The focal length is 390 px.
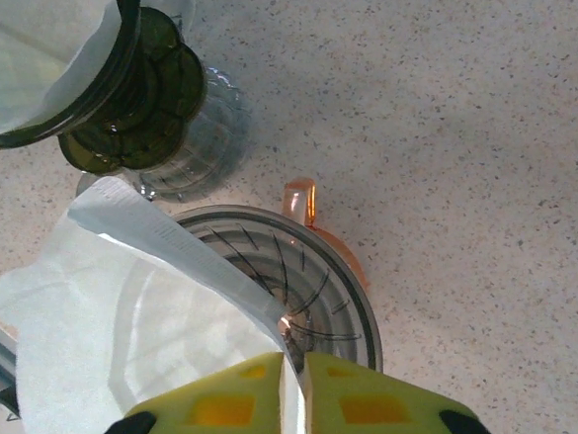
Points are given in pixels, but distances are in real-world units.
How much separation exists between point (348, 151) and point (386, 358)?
6.10 inches

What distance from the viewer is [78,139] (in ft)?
0.712

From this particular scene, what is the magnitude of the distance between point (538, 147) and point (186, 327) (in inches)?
10.56

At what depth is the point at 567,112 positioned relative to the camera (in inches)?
10.66

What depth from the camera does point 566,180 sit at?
0.879 ft

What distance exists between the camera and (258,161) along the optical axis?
0.303 metres

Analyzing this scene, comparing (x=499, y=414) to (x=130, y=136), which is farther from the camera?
(x=499, y=414)

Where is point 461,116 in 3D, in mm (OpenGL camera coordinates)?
(126, 73, -282)

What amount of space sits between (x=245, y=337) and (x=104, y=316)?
47 mm

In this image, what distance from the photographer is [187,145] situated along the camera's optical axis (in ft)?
0.790

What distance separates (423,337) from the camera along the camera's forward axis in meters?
0.275

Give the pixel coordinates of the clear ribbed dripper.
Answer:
(307, 273)

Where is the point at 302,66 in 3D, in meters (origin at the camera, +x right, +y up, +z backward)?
(0.011, 0.116, -0.303)

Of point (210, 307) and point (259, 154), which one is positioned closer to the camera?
point (210, 307)

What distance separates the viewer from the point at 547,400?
260 mm

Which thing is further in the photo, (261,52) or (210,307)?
(261,52)

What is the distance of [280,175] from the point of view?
0.984 ft

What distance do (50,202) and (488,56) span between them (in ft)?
1.205
